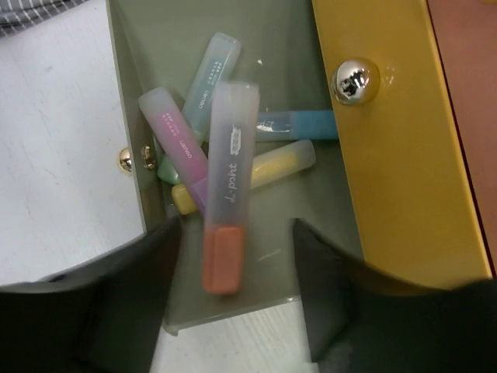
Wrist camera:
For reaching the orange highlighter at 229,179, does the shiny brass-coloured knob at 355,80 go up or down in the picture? down
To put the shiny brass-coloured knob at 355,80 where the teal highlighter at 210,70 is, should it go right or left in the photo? left
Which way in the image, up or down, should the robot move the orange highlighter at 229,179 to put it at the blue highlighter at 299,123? up
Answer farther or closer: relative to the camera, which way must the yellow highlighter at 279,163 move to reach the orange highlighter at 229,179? closer
